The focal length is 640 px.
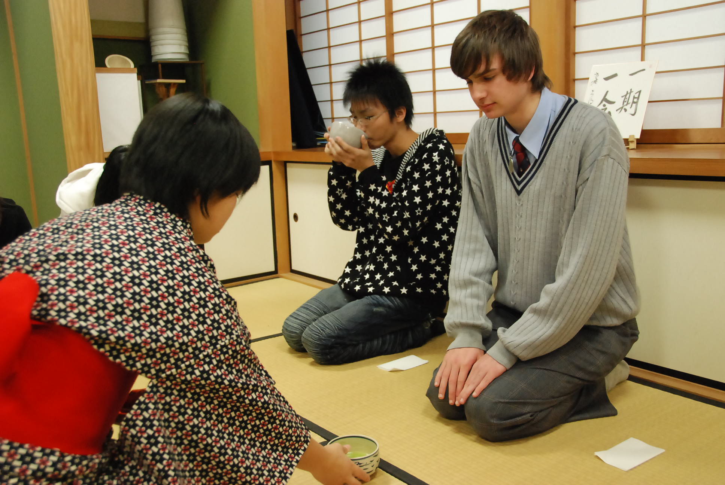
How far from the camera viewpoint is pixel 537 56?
1.80 meters

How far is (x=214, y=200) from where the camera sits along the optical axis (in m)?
1.11

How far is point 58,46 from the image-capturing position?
3105 mm

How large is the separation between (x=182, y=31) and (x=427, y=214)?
2361 mm

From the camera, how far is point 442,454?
1.69 m

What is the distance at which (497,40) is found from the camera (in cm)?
173

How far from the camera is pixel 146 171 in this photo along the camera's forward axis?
1066mm

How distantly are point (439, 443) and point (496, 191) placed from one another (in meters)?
0.77

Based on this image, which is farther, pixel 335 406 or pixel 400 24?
pixel 400 24

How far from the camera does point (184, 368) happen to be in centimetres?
100

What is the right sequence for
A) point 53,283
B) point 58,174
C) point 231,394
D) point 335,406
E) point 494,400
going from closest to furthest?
point 53,283 → point 231,394 → point 494,400 → point 335,406 → point 58,174

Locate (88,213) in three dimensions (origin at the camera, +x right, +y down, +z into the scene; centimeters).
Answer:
(-45, -5, 105)

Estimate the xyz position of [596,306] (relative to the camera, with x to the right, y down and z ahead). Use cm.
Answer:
(64, 18, 176)

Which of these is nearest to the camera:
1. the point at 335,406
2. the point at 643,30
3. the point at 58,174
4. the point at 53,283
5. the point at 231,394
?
the point at 53,283

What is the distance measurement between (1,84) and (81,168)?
2185 millimetres

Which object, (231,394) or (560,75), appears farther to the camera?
(560,75)

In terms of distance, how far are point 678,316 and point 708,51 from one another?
38.7 inches

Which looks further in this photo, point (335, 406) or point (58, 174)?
point (58, 174)

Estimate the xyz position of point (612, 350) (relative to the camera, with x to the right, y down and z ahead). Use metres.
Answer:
(0.71, 0.31, 1.83)

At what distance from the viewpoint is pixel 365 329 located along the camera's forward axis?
2.41 metres

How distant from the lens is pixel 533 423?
1.74m

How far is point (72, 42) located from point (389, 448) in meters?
2.54

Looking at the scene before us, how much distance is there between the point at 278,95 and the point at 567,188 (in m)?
2.36
